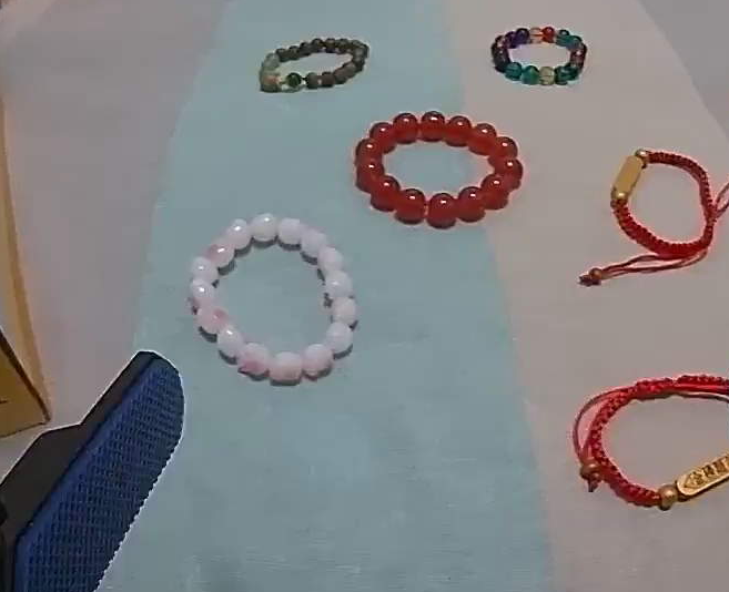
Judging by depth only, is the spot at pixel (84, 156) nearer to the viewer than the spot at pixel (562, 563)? No
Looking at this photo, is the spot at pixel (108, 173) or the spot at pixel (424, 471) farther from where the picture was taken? Probably the spot at pixel (108, 173).
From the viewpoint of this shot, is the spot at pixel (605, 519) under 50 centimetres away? Yes
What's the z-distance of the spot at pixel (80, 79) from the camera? The camera is 36.5 centimetres from the spot at pixel (80, 79).
